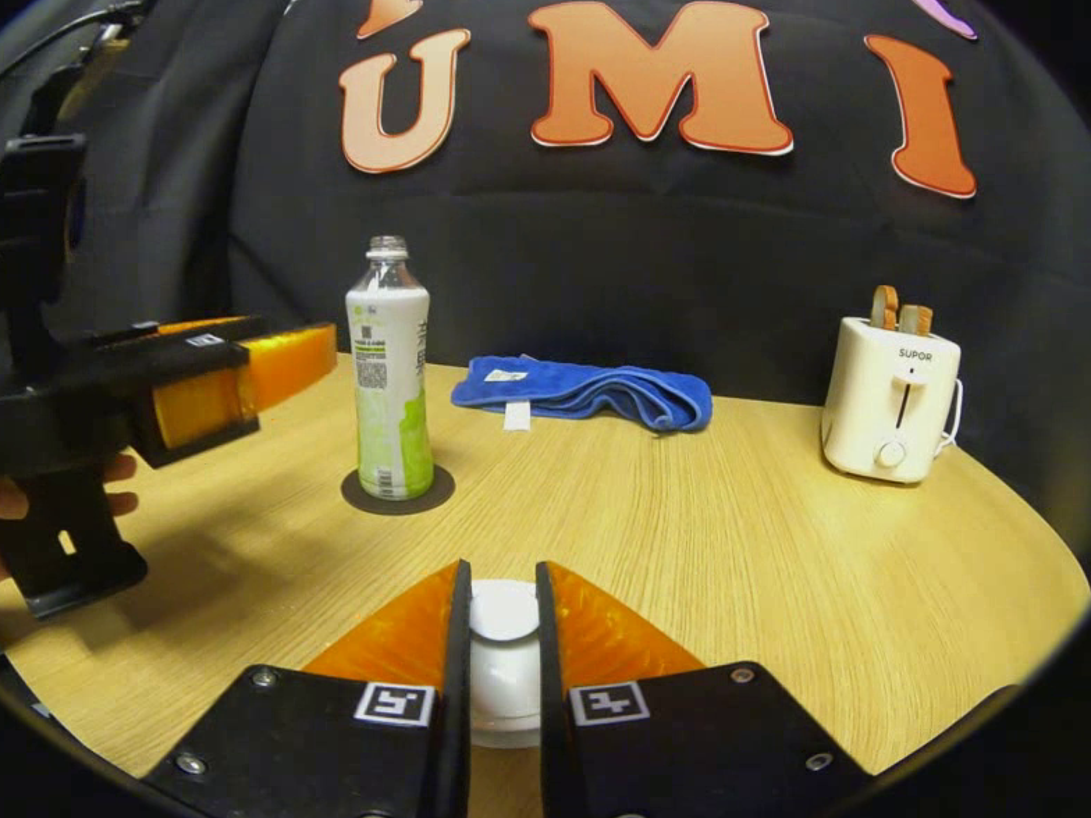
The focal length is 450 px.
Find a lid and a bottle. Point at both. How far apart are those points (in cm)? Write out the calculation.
Lid: at (505, 621), depth ≈ 11.1 cm
Bottle: at (391, 370), depth ≈ 30.9 cm
Offset across the image ≈ 11.4 cm
Depth offset = 30.9 − 11.1 = 19.8 cm
Distance = √(offset across the image² + depth offset²) = √(11.4² + 19.8²) = 22.8 cm
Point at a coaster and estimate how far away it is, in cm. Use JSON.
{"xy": [400, 507], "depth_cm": 32.9}
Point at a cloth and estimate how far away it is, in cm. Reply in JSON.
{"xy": [585, 391], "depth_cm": 53.1}
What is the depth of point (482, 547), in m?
0.278
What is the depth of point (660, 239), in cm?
53.4
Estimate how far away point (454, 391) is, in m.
0.605
